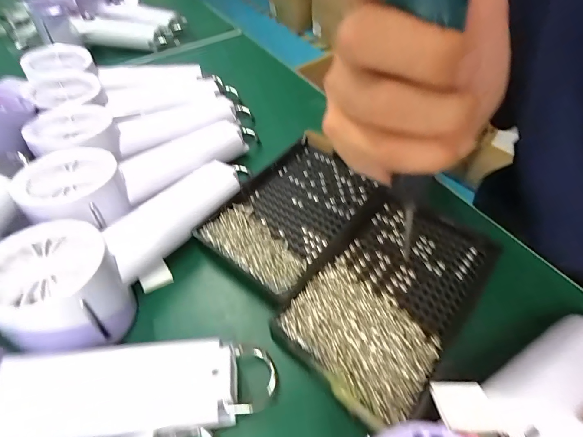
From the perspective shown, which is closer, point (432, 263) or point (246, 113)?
point (432, 263)

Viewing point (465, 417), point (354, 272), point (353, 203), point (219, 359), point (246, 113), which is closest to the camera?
point (465, 417)

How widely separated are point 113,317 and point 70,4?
0.49m

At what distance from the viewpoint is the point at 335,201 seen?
0.830 ft

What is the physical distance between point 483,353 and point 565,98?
0.19m

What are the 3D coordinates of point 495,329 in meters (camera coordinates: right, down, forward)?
(0.127, 0.069, 0.198)

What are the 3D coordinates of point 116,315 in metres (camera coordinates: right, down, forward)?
(-0.105, 0.058, 0.192)

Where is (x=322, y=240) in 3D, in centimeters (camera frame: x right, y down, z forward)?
(2.2, 1.6, 23.1)

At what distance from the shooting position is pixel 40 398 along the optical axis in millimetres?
157

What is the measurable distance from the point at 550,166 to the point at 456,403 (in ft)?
0.72

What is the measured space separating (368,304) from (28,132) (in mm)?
274

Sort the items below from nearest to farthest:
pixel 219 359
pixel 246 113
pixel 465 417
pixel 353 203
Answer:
1. pixel 465 417
2. pixel 219 359
3. pixel 353 203
4. pixel 246 113

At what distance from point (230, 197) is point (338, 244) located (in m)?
0.09

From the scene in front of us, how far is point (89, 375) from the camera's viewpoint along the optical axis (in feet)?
0.54

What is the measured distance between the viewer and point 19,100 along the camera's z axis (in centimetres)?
26.8

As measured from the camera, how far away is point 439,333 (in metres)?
0.19

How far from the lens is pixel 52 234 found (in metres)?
0.19

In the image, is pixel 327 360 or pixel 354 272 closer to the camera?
pixel 327 360

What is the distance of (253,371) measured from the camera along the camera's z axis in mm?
203

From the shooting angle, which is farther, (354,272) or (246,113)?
(246,113)

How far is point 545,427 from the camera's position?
0.14m

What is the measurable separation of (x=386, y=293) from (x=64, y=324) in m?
0.18

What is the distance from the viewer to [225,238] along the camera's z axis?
230 millimetres
